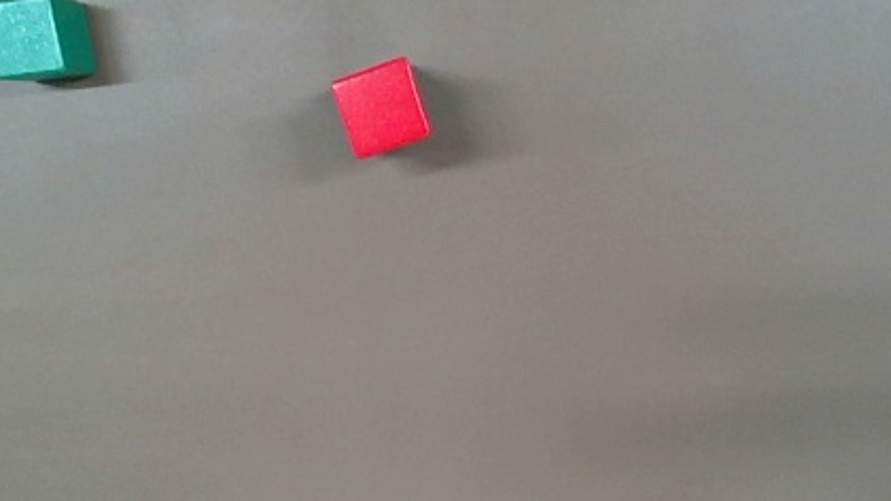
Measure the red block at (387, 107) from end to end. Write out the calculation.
Physical span: about 5.8 cm
Endpoints: (342, 124), (424, 94)
Apparent span = sqrt((424 - 342)^2 + (124 - 94)^2) = 87 px
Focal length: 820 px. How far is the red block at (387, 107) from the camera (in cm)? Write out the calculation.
Depth = focal length * physical span / apparent span = 820 * 5.8 / 87 = 54.7 cm
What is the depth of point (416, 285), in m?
0.628
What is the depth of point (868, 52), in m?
0.576
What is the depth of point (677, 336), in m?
0.633
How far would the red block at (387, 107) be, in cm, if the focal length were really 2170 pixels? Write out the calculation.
Depth = focal length * physical span / apparent span = 2170 * 5.8 / 87 = 144.7 cm
